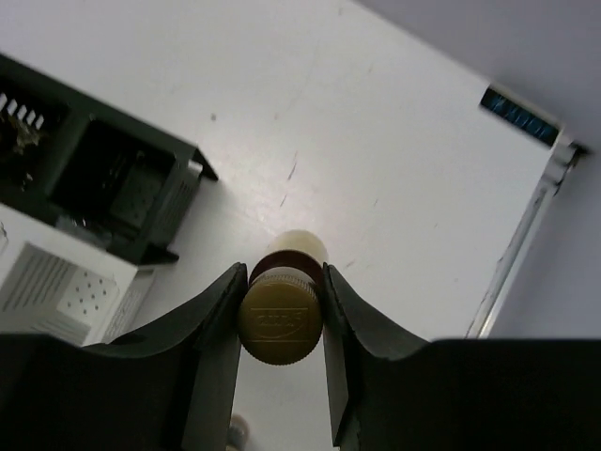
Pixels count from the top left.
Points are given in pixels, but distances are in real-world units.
Q1. Measure the straight-line distance from the spot at pixel (30, 94) to the spot at pixel (571, 355).
A1. 40.0 centimeters.

Q2. Measure the straight-line distance from the spot at pixel (461, 121) to the spot at pixel (287, 416).
A2. 41.3 centimeters.

Q3. Measure the straight-line distance from the spot at pixel (477, 25) to the spot at pixel (47, 27).
A3. 49.0 centimeters.

Q4. What distance separates the spot at pixel (439, 85) from the camera?
A4. 46.1 centimeters.

Q5. Estimate the camera's range to the spot at pixel (571, 355).
A5. 3.3 centimeters.

Q6. What's the depth to the spot at pixel (477, 25)?
A6. 40.4 centimeters.

